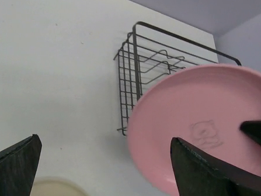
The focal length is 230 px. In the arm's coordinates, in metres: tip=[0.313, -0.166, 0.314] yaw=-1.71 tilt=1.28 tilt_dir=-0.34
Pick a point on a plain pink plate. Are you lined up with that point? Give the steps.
Plain pink plate: pixel (208, 106)
Spot straight below the gripper: (13, 171)
Error right in the image ~ 0.163 m
Error up in the image ~ 0.068 m
Image right, in the arm's axes = (cos(yaw), sin(yaw)) = (cos(-1.71), sin(-1.71)) = (-0.139, -0.990)
Image up, in the arm's axes = (-sin(yaw), cos(yaw)) = (0.990, -0.139)
Move = error right * image right + error up * image up = 0.163 * (-0.139, -0.990) + 0.068 * (0.990, -0.139) = (0.045, -0.171) m
Goal = tip + move = (0.313, -0.166) + (0.045, -0.171) = (0.358, -0.337) m
Length of the move = sqrt(0.045**2 + (-0.171)**2) = 0.177 m
Lined up (within 0.02 m)? 0.177 >= 0.02, so no
